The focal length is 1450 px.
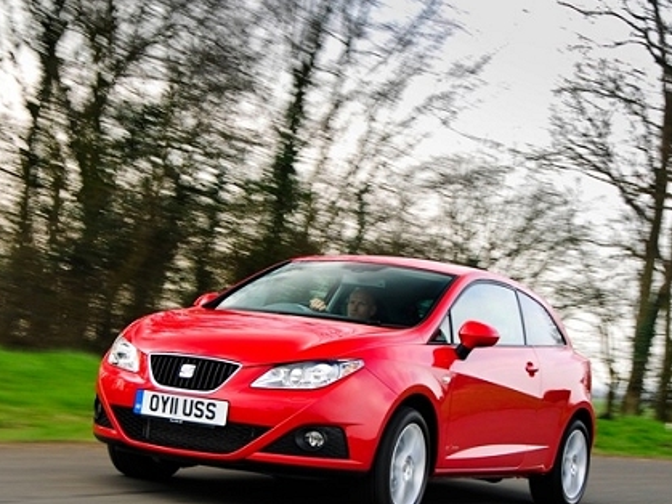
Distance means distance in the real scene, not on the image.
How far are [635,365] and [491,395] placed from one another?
21.3m

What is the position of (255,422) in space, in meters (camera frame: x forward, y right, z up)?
(7.88, -0.44, -0.93)

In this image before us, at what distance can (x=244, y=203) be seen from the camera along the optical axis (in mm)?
20319

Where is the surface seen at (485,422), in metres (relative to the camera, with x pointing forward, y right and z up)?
(9.43, 0.97, -1.11)

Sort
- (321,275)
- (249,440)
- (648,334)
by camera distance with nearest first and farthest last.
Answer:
(249,440) < (321,275) < (648,334)

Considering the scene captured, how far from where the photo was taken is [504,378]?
9.73 metres

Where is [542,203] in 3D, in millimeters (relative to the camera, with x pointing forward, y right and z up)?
(31036, 4422, 1045)

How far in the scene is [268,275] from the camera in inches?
398

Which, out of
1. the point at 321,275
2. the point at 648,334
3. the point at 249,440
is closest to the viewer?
the point at 249,440

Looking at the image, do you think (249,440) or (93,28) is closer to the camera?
(249,440)

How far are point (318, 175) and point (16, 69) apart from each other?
5.10 m

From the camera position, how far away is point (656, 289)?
1196 inches

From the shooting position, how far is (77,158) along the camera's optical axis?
1893 centimetres

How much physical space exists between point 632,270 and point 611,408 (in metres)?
3.05

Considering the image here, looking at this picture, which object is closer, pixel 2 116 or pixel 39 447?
pixel 39 447

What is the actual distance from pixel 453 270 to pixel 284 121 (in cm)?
1123

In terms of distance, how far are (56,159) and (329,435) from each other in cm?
1152

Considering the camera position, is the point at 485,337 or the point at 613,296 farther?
the point at 613,296

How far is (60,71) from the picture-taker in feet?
62.1

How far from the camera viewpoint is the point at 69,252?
18.9 meters

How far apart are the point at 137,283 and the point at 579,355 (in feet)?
30.2

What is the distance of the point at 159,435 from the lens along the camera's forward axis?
8.15m

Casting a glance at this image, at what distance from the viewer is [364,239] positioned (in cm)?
2257
